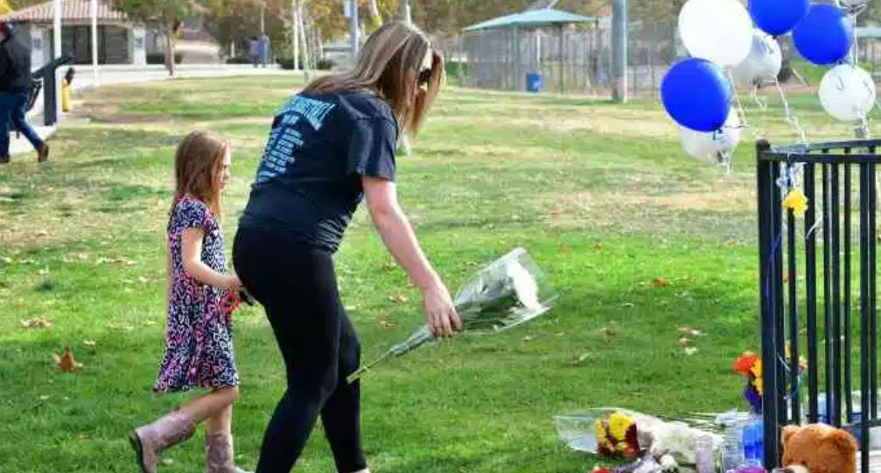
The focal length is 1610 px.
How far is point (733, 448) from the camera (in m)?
5.46
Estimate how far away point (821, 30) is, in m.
6.66
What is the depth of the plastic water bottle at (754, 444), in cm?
541.8
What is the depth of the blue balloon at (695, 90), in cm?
592.2
